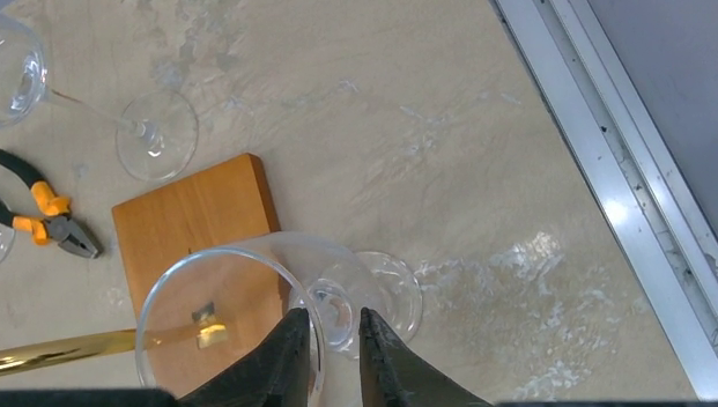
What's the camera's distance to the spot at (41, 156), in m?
0.418 m

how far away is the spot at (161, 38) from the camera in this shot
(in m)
0.400 m

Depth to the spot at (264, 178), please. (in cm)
35.5 cm

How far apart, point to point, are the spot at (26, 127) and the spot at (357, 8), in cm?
30.4 cm

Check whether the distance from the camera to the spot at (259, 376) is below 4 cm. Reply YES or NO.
NO

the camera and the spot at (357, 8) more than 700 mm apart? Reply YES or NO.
NO

